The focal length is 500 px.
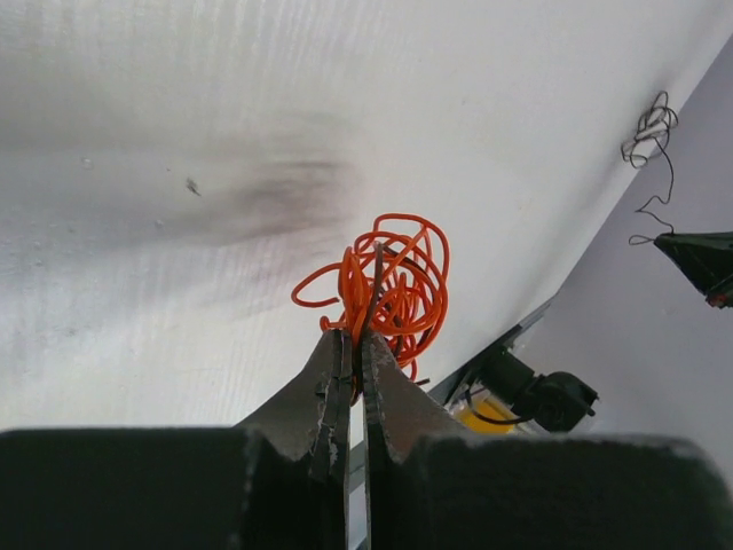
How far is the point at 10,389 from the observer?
0.416ft

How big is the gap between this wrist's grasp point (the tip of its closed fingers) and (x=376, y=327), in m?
0.009

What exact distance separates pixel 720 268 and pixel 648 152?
10.42 inches

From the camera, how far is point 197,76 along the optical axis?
0.379 feet

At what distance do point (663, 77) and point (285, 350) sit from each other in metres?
0.49

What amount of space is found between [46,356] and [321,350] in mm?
74

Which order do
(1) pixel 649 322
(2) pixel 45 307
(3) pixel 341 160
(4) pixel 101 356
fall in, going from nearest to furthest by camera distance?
(2) pixel 45 307 → (4) pixel 101 356 → (3) pixel 341 160 → (1) pixel 649 322

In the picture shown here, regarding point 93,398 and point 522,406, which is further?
point 522,406

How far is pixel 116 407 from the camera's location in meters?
0.16

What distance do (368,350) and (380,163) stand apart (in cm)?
9.8

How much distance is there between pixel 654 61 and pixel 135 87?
1.530ft

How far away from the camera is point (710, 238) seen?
0.54m

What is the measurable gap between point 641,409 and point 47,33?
3.423ft

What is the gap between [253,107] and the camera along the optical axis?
133mm

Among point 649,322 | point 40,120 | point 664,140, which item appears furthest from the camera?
point 649,322

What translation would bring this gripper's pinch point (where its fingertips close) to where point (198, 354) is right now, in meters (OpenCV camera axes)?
(-0.059, 0.009, 0.031)

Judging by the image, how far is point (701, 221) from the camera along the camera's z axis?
77.5cm

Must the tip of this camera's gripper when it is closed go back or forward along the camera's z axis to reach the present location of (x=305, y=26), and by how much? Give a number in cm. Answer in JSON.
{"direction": "back", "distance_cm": 1.9}

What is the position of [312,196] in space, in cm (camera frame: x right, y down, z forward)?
(-1.9, -2.8, 17.6)

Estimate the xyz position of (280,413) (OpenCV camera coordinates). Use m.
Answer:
(-0.015, 0.023, 0.083)

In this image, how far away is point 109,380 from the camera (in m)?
0.15

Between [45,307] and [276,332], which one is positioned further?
[276,332]

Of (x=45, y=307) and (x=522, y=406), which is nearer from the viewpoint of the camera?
(x=45, y=307)

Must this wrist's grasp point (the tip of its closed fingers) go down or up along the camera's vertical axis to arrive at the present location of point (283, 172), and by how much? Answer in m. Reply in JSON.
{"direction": "up", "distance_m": 0.052}

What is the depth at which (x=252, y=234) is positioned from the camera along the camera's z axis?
0.536ft

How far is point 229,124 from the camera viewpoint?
0.13 m

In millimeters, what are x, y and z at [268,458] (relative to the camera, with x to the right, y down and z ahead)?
(-7, 14, 37)
